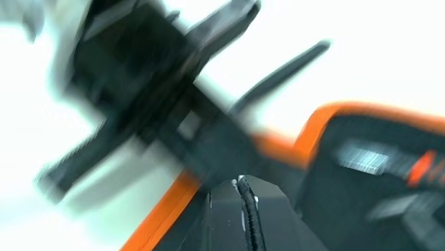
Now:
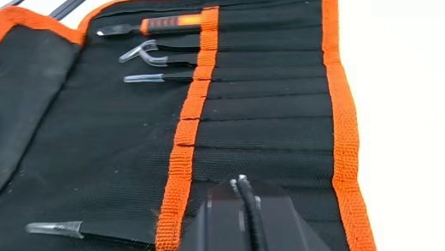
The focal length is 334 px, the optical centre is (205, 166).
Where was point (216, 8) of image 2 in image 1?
out of view
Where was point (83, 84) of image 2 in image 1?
hidden
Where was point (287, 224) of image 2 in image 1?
on the gripper
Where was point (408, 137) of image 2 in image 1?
out of view
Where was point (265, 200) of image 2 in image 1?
on the gripper
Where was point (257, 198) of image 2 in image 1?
on the gripper
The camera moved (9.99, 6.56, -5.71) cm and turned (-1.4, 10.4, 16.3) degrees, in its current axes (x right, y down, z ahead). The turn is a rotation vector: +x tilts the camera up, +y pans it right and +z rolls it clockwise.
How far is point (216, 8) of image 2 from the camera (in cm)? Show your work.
In image 1: out of view, so can't triangulate
Depth by eye ≈ 20.7 cm
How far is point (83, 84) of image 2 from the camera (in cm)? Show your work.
In image 1: hidden, so can't triangulate
Depth by eye ≈ 19.4 cm
